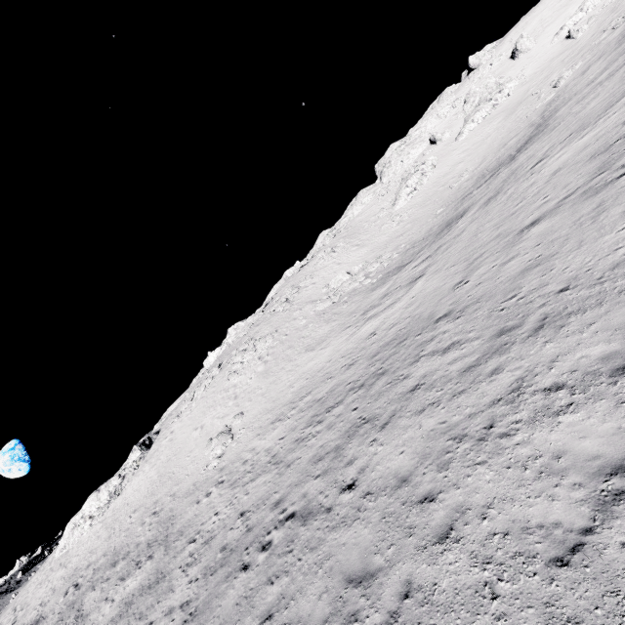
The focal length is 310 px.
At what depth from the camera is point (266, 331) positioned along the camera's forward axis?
3994 centimetres

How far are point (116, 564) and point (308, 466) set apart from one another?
19.5m

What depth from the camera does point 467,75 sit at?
214 ft

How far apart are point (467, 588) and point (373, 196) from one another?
2518 inches

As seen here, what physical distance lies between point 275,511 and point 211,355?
45734mm

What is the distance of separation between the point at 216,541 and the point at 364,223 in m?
47.3

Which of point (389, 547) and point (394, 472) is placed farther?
point (394, 472)

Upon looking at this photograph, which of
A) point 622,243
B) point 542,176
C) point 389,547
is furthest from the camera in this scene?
point 542,176

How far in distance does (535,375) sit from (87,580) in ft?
108

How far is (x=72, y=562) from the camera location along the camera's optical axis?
3023 centimetres

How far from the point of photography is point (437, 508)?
711cm

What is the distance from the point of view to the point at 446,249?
22.9 m

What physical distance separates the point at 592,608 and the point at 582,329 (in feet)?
20.6

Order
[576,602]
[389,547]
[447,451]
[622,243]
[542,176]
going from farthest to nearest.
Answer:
[542,176]
[622,243]
[447,451]
[389,547]
[576,602]

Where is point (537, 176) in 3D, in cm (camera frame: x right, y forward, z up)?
(1442, 2002, 873)

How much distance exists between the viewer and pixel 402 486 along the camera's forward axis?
8.44 meters

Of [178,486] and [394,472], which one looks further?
[178,486]

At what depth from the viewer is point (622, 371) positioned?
21.5 feet

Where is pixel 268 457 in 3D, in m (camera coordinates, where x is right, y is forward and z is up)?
(-2.59, 18.22, -8.45)

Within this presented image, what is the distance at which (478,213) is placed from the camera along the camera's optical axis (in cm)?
2402

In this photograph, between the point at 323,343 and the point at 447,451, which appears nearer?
the point at 447,451

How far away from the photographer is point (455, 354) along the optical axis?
11.6m

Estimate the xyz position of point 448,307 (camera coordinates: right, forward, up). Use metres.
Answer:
(6.59, 15.12, 0.26)
